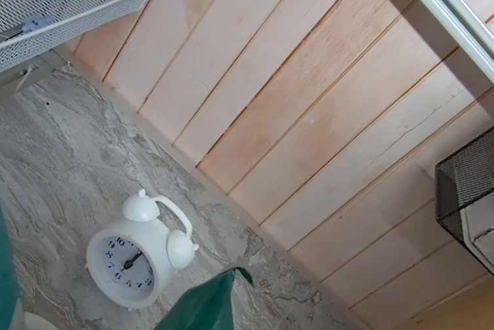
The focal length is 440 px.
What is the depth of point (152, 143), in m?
0.63
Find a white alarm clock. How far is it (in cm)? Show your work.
Position in the image: (135, 253)
Edge pixels: (112, 223), (171, 278)
Size in pixels = sqrt((171 - 112)**2 + (278 - 223)**2) = 81 px
True size ~ 7.4 cm
Distance = focal length * true size / size in pixels = 440 * 7.4 / 81 = 40.2 cm
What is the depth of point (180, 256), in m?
0.42
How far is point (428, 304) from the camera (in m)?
0.68
